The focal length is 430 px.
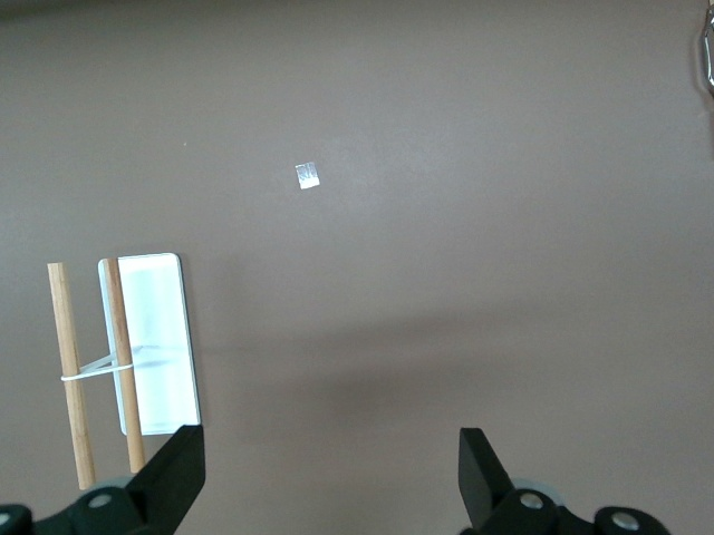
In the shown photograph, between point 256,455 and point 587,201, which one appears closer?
point 587,201

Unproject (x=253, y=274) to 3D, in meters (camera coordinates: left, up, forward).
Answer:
(0.139, -0.003, 0.563)

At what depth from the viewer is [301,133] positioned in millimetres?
546

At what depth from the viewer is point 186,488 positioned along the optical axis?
0.445ft

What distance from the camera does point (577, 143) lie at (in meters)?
0.536

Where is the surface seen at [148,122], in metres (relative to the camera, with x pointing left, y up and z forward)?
(0.272, 0.194, 0.552)

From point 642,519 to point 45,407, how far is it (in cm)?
70.9

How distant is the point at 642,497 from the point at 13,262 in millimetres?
892

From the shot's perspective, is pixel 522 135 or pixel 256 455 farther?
pixel 256 455

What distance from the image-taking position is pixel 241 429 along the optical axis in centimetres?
58.0

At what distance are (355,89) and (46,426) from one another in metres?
0.614

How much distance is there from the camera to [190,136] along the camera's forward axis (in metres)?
0.552

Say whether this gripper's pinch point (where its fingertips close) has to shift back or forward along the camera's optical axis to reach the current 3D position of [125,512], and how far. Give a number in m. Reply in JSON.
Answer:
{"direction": "back", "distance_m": 0.065}

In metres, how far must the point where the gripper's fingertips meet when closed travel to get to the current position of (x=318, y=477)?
0.472

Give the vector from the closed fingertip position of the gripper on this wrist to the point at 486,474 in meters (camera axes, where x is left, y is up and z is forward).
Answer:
(-0.045, 0.007, -0.047)

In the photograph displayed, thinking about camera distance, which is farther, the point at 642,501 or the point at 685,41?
the point at 642,501

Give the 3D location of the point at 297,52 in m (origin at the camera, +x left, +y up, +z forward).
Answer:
(0.079, 0.275, 0.539)

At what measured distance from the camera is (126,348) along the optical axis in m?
0.468

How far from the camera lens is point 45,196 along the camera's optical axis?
56.5 cm

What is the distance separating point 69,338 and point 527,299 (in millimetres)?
522

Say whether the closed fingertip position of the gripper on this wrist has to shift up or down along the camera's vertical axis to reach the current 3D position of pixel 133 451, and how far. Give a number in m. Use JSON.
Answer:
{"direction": "down", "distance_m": 0.136}

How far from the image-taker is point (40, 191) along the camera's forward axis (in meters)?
0.564

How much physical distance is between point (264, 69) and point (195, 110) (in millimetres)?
103

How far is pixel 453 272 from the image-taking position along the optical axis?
0.554 m

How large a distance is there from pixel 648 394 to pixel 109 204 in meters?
0.745
